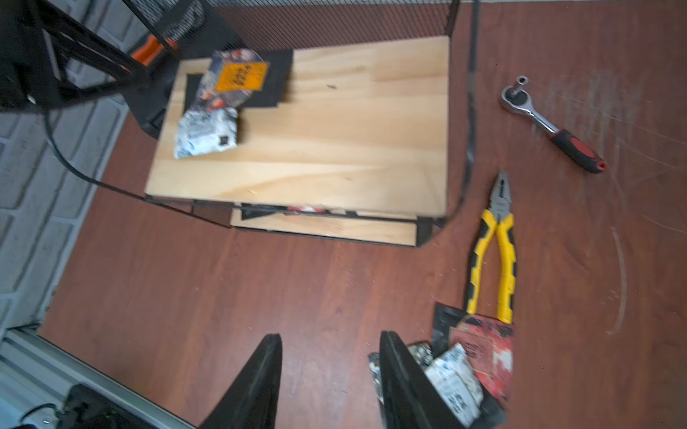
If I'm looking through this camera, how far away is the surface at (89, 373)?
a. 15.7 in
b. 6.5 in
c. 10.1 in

a

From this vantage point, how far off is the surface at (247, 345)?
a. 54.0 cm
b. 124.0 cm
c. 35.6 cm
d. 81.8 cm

c

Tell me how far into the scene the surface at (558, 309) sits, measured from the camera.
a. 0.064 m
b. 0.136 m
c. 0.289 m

c

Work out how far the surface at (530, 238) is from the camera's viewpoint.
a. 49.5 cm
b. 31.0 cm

b

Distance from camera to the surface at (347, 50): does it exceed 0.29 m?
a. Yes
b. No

b

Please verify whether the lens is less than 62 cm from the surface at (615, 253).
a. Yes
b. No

a

